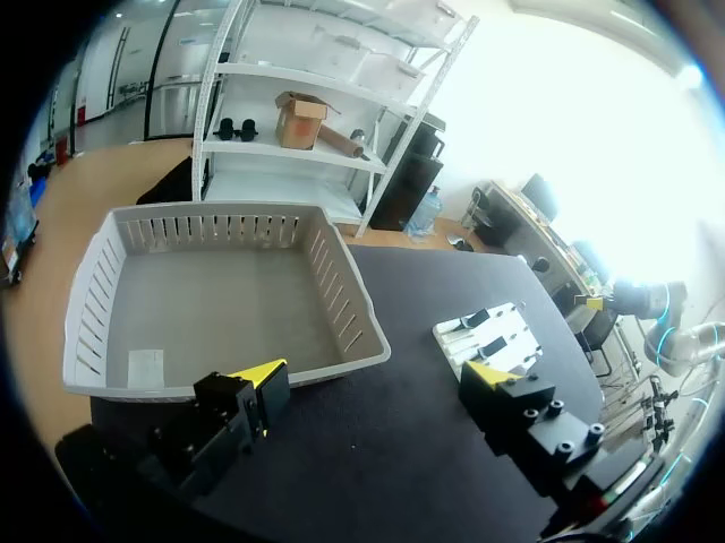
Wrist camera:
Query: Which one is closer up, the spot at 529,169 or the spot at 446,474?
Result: the spot at 446,474
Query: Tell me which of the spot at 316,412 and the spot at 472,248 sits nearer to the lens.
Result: the spot at 316,412
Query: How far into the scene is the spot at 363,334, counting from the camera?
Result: 0.24 m
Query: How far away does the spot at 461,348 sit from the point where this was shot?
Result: 0.35 m
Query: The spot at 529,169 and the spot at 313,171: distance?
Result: 2.45 m
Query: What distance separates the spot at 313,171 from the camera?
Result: 1.71 m
